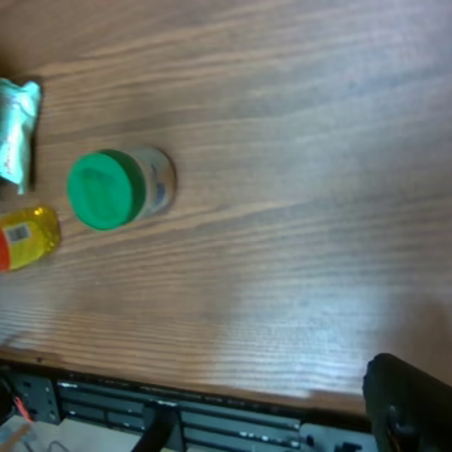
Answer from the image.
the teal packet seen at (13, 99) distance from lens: 427 mm.
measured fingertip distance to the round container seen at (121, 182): 241 mm.
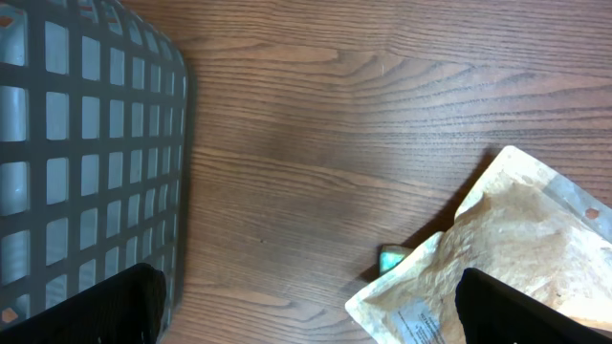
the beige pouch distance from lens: 234 mm.
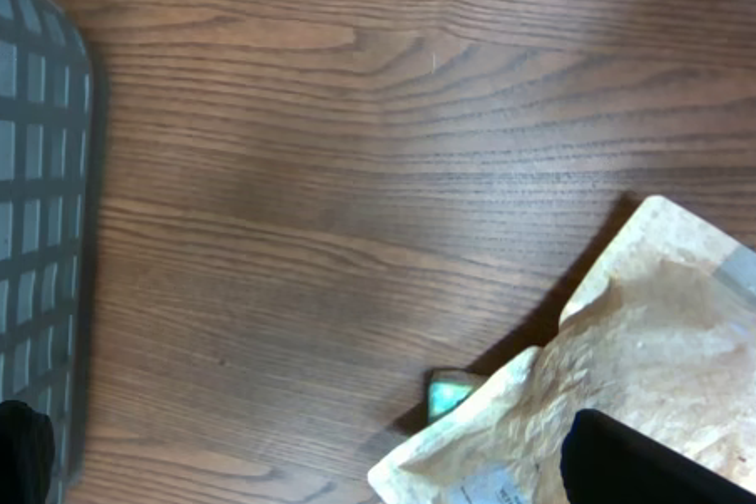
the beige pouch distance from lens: 236 mm.
